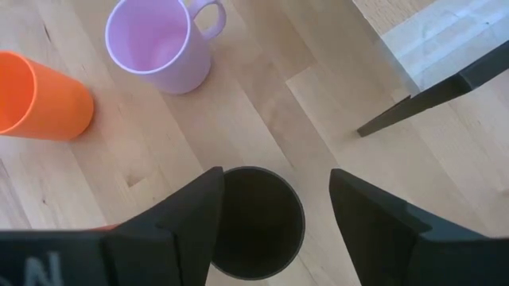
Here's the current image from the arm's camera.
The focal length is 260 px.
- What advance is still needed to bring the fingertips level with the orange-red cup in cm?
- 15.7 cm
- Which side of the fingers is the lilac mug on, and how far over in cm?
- 13.1 cm to the left
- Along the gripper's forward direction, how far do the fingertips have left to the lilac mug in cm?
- 23.8 cm
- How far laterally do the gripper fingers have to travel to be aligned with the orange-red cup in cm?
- 22.3 cm to the left
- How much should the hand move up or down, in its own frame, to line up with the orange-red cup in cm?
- 1.2 cm up
